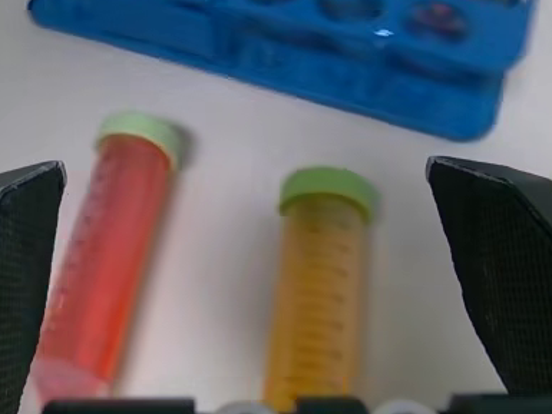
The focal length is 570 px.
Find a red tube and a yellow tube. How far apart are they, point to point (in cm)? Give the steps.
Red tube: at (106, 257), depth: about 19.9 cm
Yellow tube: at (321, 277), depth: about 18.6 cm
Gap in the image plane: about 7.3 cm
Depth gap = 19.9 - 18.6 = 1.3 cm
Total distance = sqrt(gap in the image plane^2 + depth gap^2) = sqrt(7.3^2 + 1.3^2) = 7.4 cm
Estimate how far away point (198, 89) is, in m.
0.272
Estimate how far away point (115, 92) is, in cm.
27.4
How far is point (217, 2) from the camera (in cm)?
24.0
